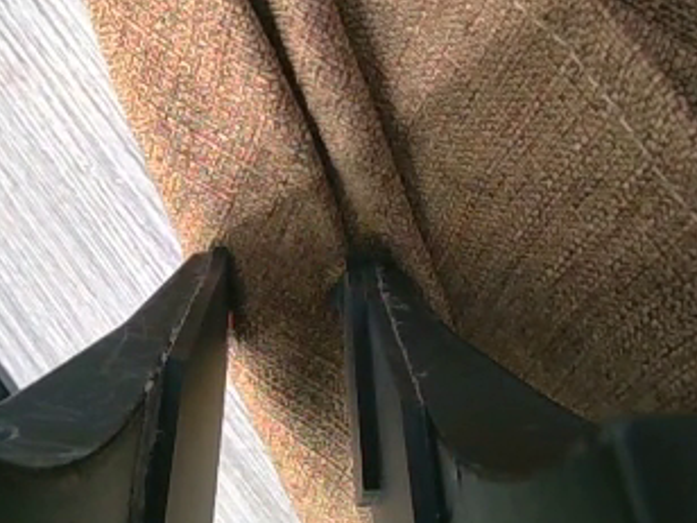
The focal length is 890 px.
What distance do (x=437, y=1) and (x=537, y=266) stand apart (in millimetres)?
40

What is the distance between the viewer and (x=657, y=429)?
0.04 meters

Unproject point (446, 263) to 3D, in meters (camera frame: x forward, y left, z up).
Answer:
(0.138, -0.015, 0.000)

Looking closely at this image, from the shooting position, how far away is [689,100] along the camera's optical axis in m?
0.10

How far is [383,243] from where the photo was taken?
0.14 m

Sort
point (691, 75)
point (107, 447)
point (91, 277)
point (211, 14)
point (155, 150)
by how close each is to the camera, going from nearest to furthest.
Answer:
point (107, 447) < point (691, 75) < point (211, 14) < point (155, 150) < point (91, 277)

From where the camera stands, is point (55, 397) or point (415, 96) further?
point (415, 96)

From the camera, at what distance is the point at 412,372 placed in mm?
96

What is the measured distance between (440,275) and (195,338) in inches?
1.84

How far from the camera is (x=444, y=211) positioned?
13.3 cm

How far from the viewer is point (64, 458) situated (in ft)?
0.20

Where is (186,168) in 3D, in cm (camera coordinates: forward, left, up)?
(14.3, 2.6, 1.5)

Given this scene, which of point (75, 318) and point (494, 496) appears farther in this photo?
point (75, 318)

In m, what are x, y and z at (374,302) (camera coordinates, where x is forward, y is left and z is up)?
(0.123, -0.003, -0.005)

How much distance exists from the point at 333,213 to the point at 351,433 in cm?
3.6

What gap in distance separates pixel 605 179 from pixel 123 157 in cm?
11.0

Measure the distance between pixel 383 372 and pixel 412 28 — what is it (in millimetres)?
46

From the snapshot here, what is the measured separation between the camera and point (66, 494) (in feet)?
0.17

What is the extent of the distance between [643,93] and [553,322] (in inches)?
1.55

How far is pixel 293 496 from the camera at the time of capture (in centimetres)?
16.8

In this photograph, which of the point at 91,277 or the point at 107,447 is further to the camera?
the point at 91,277

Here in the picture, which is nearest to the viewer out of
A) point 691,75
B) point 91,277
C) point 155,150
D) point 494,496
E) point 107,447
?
point 494,496

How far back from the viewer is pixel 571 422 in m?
0.08
